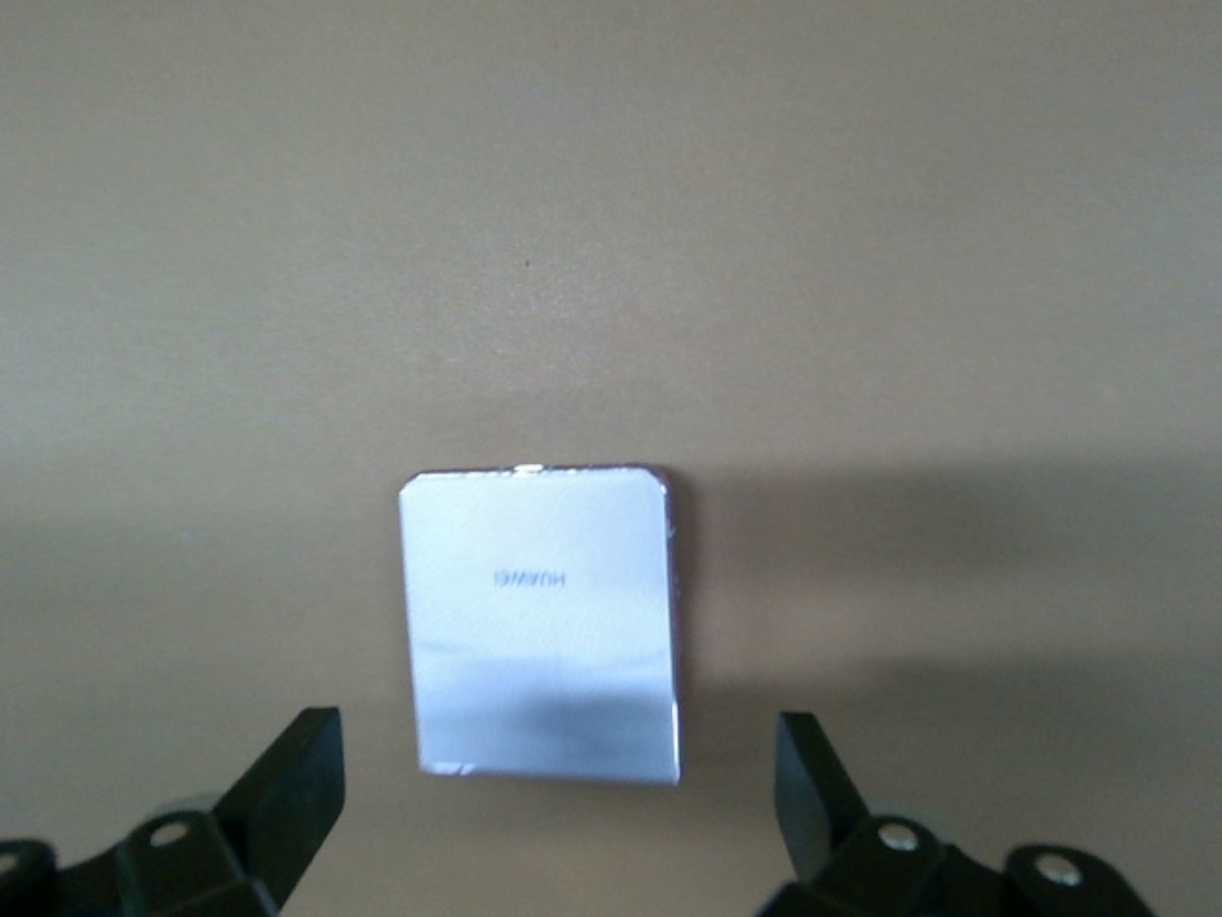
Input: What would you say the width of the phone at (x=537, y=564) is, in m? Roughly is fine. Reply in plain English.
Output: Measured across, the phone at (x=537, y=564) comes to 0.07 m.
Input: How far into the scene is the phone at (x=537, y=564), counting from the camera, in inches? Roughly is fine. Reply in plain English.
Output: The distance from the camera to the phone at (x=537, y=564) is 8 in.
